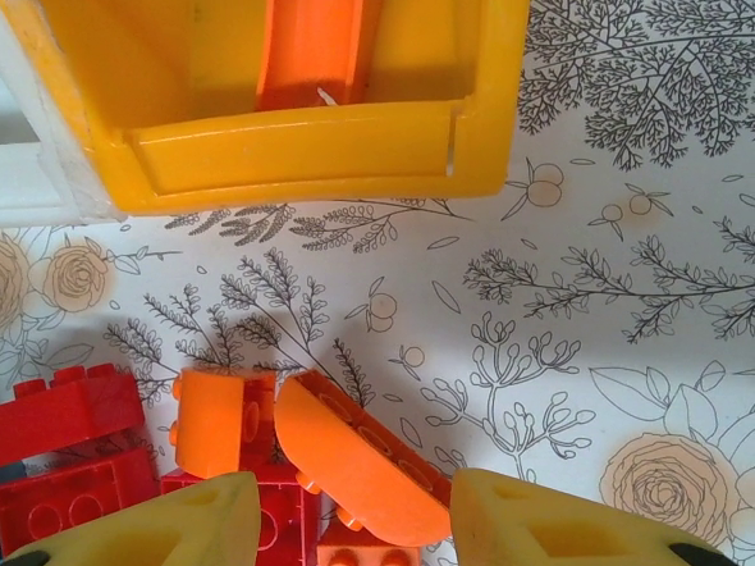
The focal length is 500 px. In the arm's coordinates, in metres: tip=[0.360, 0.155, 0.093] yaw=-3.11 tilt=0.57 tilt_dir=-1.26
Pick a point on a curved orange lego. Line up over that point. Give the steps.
Curved orange lego: at (371, 464)
Where the gripper would land: (385, 445)
Gap right in the picture ≈ -0.004 m
Gap up in the picture ≈ -0.005 m
Picture right, in the arm's axes = (cos(yaw), sin(yaw)) = (cos(-3.11), sin(-3.11)) = (-1.000, -0.032)
Picture up, in the arm's axes = (-sin(yaw), cos(yaw)) = (0.032, -1.000)
Move = gap right × picture right + gap up × picture up = -0.004 × (-1.000, -0.032) + (-0.005) × (0.032, -1.000) = (0.004, 0.005) m
Target = tip + move = (0.360, 0.155) + (0.004, 0.005) = (0.364, 0.160) m
Length of the move = √(0.004² + 0.005²) = 0.006 m
Lined up already (within 0.02 m)? 0.006 < 0.02, so yes
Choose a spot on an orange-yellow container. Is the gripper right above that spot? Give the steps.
Orange-yellow container: at (294, 150)
Where the gripper would land: (385, 445)
Gap right in the picture ≈ -0.021 m
Gap up in the picture ≈ 0.084 m
Picture right, in the arm's axes = (cos(yaw), sin(yaw)) = (cos(-3.11), sin(-3.11)) = (-1.000, -0.032)
Picture up, in the arm's axes = (-sin(yaw), cos(yaw)) = (0.032, -1.000)
Move = gap right × picture right + gap up × picture up = -0.021 × (-1.000, -0.032) + 0.084 × (0.032, -1.000) = (0.024, -0.083) m
Target = tip + move = (0.360, 0.155) + (0.024, -0.083) = (0.384, 0.072) m
Length of the move = √(0.024² + (-0.083)²) = 0.086 m
Lined up (within 0.02 m)? 0.086 ≥ 0.02, so no
